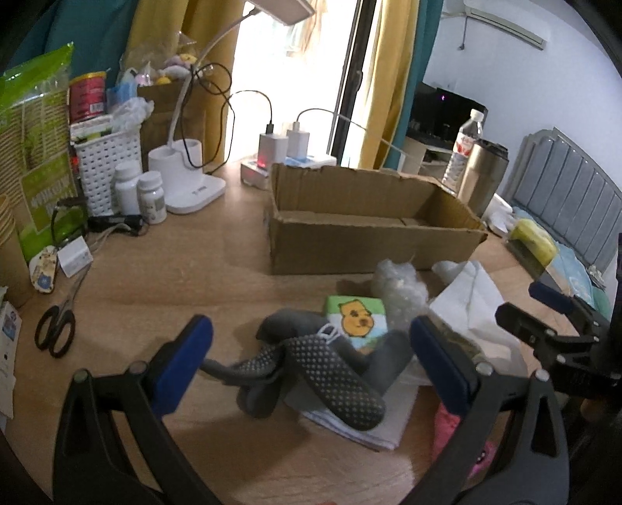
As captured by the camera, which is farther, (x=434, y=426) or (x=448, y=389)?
(x=434, y=426)

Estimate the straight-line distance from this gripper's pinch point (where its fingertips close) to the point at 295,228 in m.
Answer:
0.077

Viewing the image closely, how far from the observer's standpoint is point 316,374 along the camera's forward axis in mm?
116

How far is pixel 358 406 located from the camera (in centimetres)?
9.8

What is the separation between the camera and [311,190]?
0.296 m

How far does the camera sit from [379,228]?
195mm

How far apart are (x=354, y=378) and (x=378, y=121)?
105.2cm

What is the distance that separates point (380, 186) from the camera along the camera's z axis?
31.0cm

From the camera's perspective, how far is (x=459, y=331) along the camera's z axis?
146 mm

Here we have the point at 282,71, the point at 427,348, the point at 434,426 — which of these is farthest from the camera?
the point at 282,71

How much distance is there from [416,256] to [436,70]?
7.112ft

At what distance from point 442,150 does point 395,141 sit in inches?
15.89

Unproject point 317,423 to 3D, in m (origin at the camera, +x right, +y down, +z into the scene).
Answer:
(0.005, 0.114, 0.129)

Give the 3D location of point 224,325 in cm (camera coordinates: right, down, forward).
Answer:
(-6.8, 5.9, 17.7)

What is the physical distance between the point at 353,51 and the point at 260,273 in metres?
1.254

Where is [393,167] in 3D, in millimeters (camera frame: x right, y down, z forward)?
(447, -444, 1151)

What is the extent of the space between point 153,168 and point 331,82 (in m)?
1.304

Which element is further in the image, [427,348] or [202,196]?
[202,196]

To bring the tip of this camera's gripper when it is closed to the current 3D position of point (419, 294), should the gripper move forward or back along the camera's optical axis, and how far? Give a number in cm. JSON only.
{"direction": "forward", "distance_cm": 3.3}

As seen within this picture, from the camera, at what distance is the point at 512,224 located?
40.8cm

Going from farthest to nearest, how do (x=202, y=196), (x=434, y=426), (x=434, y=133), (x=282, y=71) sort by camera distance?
(x=434, y=133) > (x=282, y=71) > (x=202, y=196) > (x=434, y=426)

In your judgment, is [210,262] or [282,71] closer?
[210,262]

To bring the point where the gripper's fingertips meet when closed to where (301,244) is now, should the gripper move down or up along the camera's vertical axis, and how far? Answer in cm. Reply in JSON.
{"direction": "up", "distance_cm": 4.0}

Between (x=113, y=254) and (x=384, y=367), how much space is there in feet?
0.933

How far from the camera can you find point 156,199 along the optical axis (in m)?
0.238

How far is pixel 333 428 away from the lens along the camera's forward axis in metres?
0.126

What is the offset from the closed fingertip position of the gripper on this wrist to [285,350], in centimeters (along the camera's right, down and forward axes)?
(-1.4, 2.5, 0.5)
